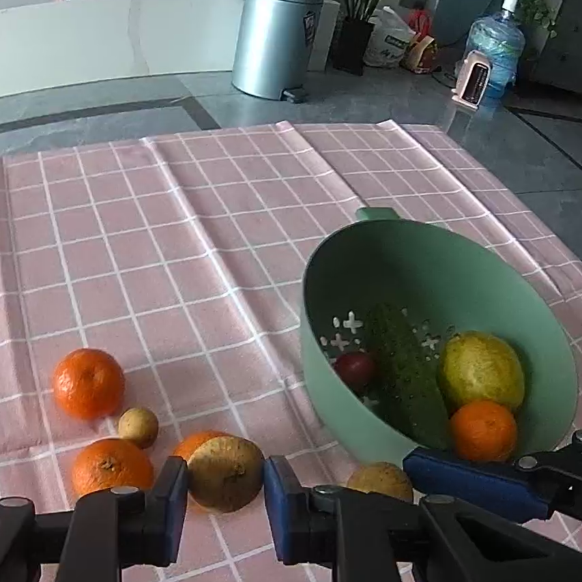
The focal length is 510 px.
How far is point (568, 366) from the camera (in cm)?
28.7
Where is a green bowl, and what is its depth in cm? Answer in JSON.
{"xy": [450, 284], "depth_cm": 36.5}
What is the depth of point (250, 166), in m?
0.503
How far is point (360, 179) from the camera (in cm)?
52.0
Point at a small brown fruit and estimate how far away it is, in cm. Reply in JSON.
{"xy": [226, 466], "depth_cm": 13.9}
